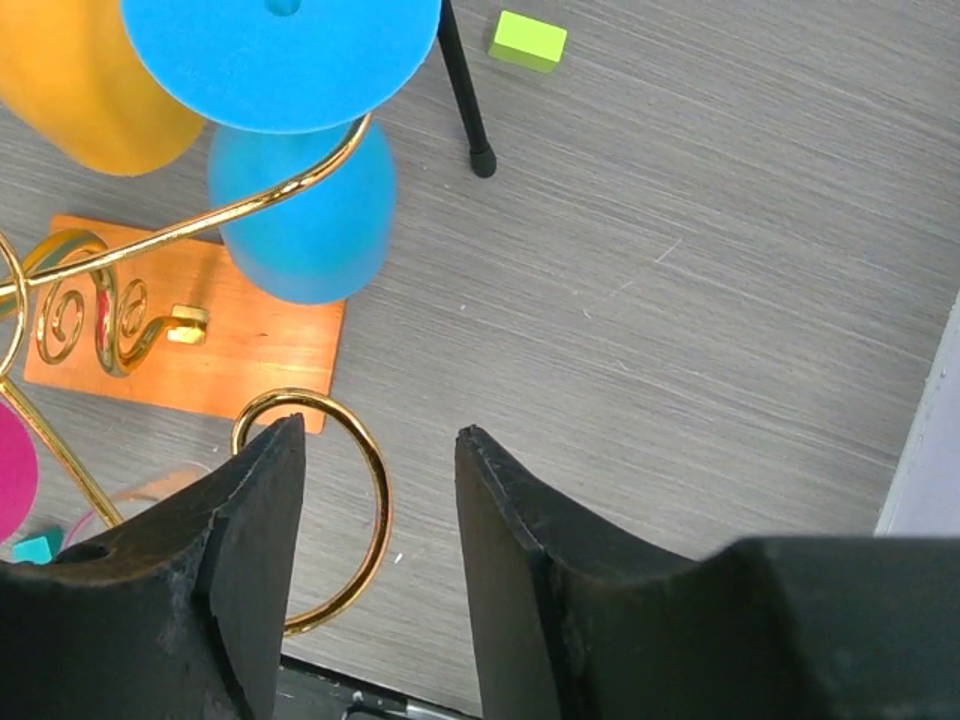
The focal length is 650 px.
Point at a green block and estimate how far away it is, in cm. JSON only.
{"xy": [530, 41], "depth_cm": 46.6}
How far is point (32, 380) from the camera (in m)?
0.458
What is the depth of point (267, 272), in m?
0.270
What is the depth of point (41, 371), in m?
0.456
